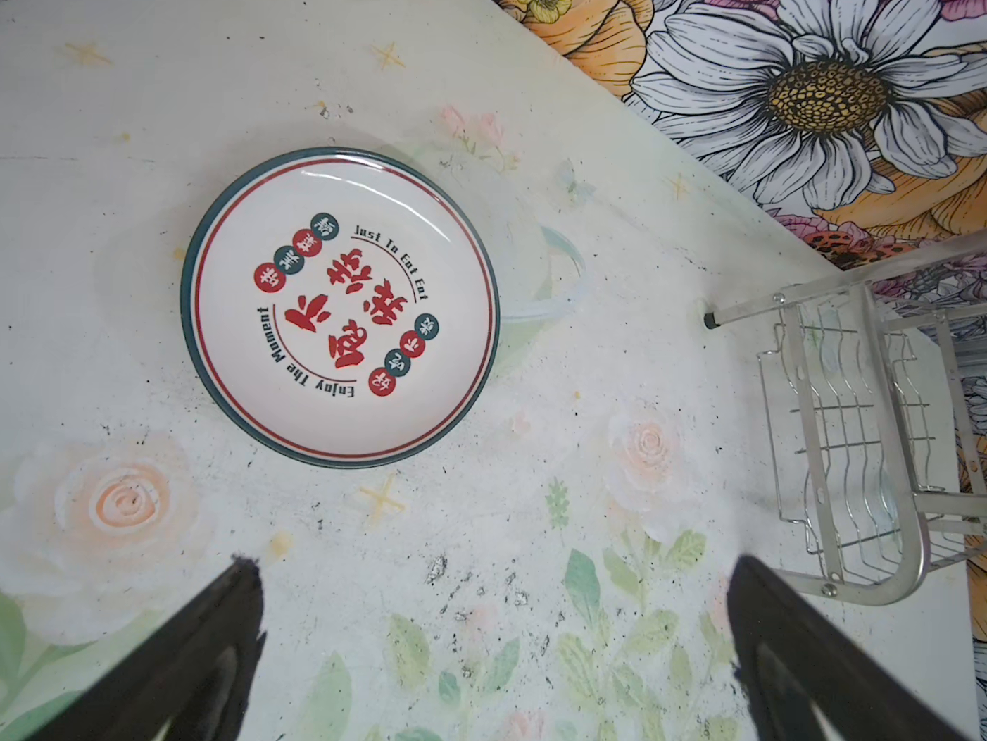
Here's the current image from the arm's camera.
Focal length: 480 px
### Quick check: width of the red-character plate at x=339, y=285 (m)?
Approx. 0.198 m.

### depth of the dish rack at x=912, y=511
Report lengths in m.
Approx. 0.335 m.

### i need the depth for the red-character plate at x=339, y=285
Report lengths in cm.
Approx. 32.6 cm.

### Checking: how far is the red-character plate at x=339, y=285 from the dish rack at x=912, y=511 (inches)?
Approx. 16.8 in.

